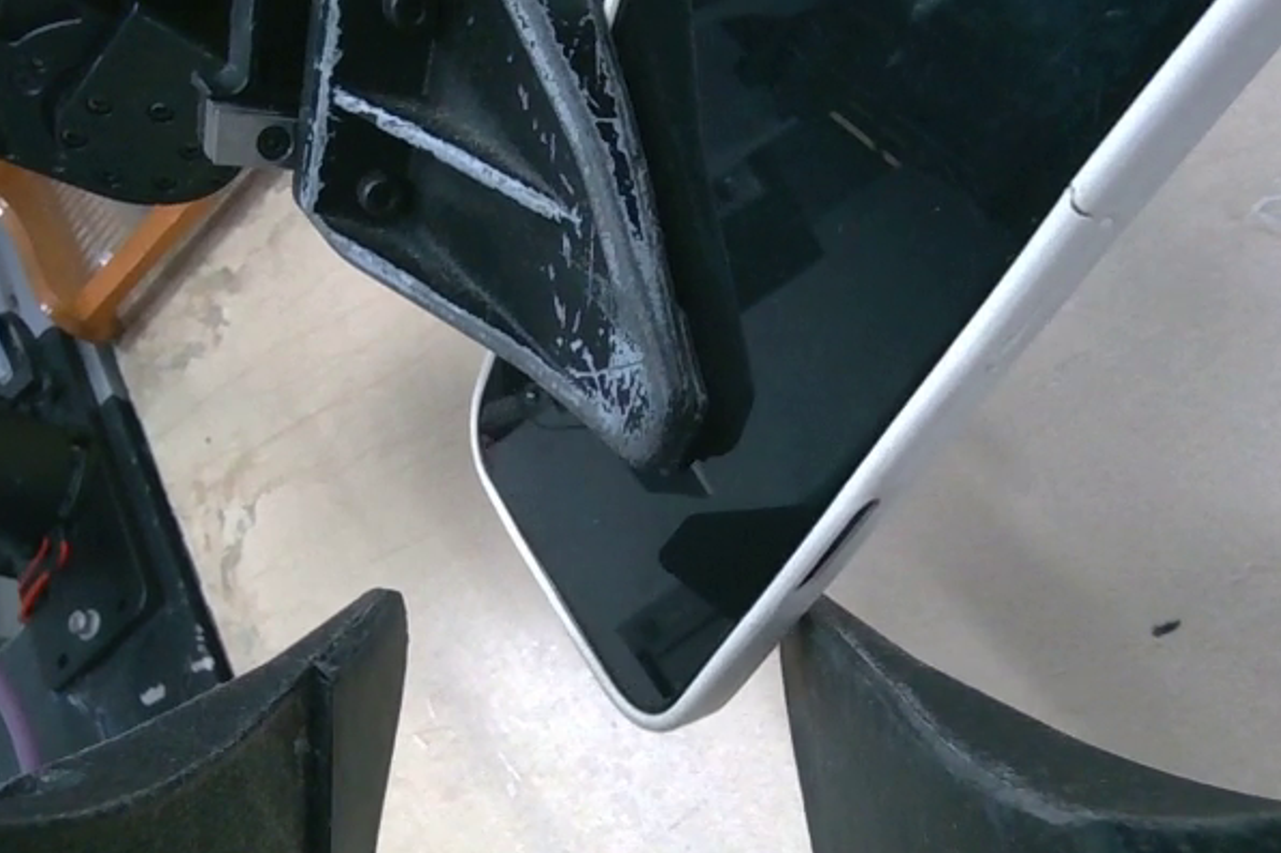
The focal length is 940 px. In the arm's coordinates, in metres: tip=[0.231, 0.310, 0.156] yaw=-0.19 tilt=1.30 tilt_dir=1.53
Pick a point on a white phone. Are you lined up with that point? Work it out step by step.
White phone: at (936, 127)
Where the gripper would land, going straight down: (592, 604)
Offset right in the picture: about 0.064 m
Offset up in the picture: about 0.033 m
Picture right, in the arm's axes = (cos(yaw), sin(yaw)) = (cos(-0.19), sin(-0.19)) = (0.982, -0.189)
Picture up, in the arm's axes = (-sin(yaw), cos(yaw)) = (0.189, 0.982)
Move = offset right * picture right + offset up * picture up = 0.064 * (0.982, -0.189) + 0.033 * (0.189, 0.982) = (0.069, 0.020) m
Target = tip + move = (0.231, 0.310) + (0.069, 0.020) = (0.300, 0.330) m
Distance to move = sqrt(0.069^2 + 0.020^2) = 0.072 m
Lined up (within 0.02 m)? 0.072 >= 0.02, so no
